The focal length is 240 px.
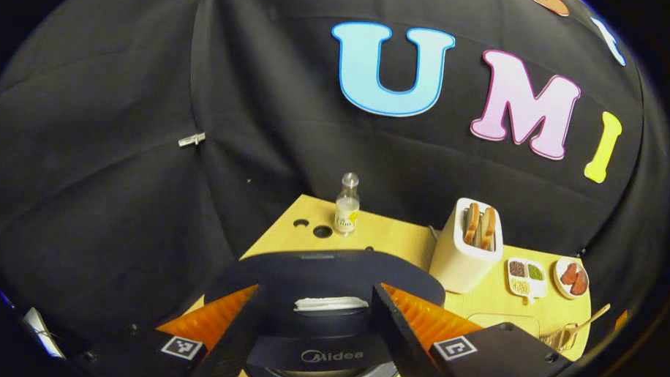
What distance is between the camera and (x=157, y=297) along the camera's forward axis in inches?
25.16

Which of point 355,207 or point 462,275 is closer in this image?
point 462,275

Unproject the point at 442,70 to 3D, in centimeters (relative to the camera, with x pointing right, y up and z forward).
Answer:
(29.0, 34.8, 49.4)

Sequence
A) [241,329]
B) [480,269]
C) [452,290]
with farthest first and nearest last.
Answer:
[452,290], [480,269], [241,329]

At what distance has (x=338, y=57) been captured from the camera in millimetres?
561

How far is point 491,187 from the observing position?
0.60m

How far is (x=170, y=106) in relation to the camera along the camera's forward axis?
1.942 feet

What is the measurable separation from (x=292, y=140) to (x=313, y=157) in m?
0.09

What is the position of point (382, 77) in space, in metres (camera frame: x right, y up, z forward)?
(0.132, 0.339, 0.557)

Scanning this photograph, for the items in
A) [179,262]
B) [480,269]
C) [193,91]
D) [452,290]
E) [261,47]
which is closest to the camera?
[480,269]

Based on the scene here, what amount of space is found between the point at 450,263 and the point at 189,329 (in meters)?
0.49

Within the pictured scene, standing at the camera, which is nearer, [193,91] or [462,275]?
[462,275]

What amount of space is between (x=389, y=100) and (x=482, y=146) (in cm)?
30.3

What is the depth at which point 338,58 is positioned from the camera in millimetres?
562

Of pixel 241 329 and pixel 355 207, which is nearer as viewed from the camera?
pixel 241 329

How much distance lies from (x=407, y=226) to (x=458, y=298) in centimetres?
29.9

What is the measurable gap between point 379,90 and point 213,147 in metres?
0.62

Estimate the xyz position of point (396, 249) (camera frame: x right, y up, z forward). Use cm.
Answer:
(16.8, -18.4, 59.3)

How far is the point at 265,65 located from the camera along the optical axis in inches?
23.77

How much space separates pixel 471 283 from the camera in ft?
1.38

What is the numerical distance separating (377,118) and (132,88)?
2.473 ft

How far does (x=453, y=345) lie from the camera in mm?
64

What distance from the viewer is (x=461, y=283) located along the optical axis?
42.9 cm
